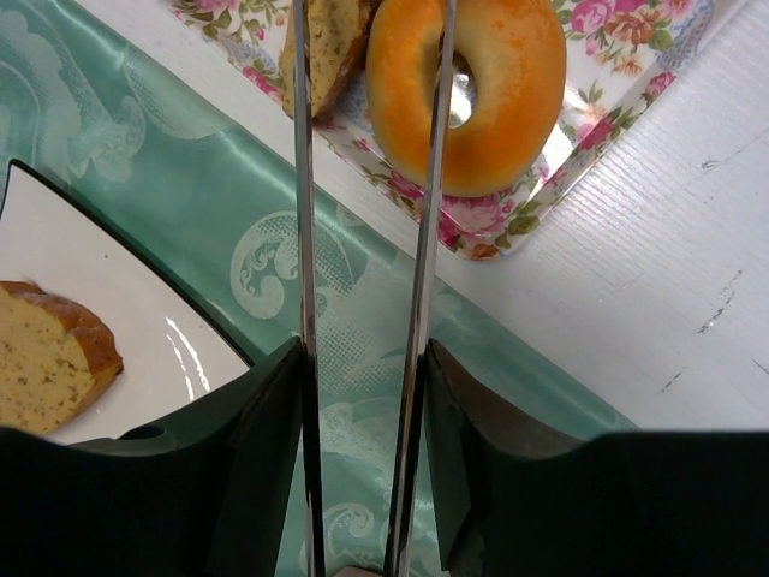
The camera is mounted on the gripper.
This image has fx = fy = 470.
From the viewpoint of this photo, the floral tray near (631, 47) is 20.0 cm away.
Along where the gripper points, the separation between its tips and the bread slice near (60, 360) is 6.4 cm.
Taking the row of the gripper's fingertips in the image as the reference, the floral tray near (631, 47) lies above it.
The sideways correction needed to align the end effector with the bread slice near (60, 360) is 18.9 cm left.
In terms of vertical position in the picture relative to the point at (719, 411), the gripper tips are further up.
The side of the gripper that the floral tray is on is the right.
